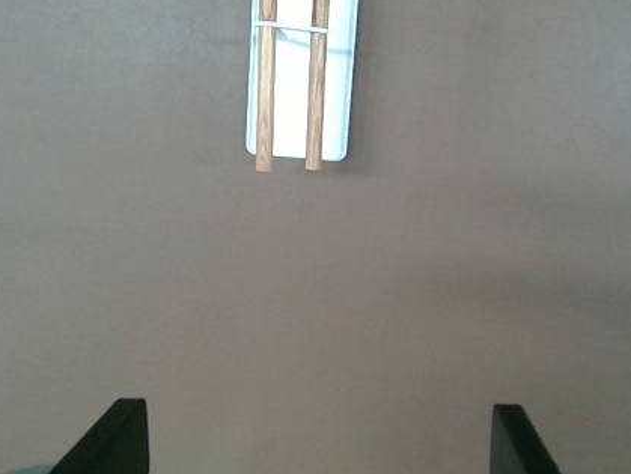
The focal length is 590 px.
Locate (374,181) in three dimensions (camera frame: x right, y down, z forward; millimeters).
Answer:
(63, -59, 616)

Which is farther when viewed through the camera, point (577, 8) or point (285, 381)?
point (285, 381)

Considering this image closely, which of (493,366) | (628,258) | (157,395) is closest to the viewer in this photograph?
(628,258)

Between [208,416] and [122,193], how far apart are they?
0.902 ft

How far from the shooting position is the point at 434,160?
605mm

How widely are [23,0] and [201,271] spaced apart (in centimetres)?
33.4

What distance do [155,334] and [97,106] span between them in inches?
10.22

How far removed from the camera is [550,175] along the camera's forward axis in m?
0.596

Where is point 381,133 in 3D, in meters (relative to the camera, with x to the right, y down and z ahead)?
(0.070, -0.109, 0.604)

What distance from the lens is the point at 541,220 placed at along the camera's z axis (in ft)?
1.992

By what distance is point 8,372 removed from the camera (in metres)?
0.709

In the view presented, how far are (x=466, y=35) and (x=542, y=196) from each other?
0.186m

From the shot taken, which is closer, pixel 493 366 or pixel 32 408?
pixel 493 366

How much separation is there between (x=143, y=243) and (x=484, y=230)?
371 mm

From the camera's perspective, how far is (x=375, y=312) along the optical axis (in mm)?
649

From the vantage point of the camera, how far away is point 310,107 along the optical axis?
0.508m

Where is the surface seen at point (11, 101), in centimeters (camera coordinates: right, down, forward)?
(-32.1, -14.4, 63.4)

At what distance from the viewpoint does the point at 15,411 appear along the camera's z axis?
720mm

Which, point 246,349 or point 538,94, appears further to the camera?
point 246,349

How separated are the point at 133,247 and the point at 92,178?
8.6 cm

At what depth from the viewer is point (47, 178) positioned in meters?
0.650

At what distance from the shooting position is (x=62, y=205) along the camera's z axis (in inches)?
25.80

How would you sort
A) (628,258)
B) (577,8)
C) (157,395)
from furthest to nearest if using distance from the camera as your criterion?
(157,395)
(628,258)
(577,8)
